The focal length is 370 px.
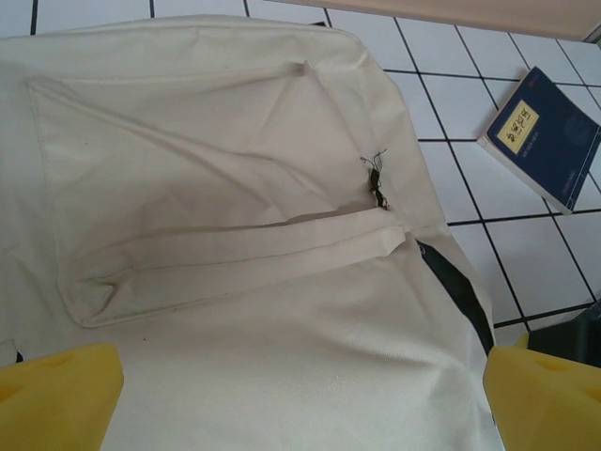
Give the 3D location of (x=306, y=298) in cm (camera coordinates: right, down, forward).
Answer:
(0.5, 4.9, 25.9)

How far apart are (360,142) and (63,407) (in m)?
0.30

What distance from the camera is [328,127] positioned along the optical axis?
12.58 inches

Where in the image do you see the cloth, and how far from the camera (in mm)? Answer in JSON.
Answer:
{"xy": [235, 215], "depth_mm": 268}

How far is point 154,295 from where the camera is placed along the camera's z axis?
226 mm

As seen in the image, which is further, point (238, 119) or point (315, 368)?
point (238, 119)

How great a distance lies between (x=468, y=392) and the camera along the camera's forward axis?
8.77 inches

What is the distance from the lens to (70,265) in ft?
0.76

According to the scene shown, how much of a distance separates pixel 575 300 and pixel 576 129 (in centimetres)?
24.5

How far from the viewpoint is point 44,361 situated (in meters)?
0.08

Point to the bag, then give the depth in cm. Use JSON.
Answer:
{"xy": [254, 319], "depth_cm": 24.3}

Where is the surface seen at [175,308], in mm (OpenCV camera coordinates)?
(-76, 50, 229)

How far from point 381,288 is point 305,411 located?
107 mm

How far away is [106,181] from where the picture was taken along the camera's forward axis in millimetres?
259

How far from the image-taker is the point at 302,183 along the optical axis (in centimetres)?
29.7

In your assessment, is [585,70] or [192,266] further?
[585,70]

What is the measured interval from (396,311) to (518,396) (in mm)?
183

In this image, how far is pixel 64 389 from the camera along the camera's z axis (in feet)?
0.24

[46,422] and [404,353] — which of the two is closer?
[46,422]
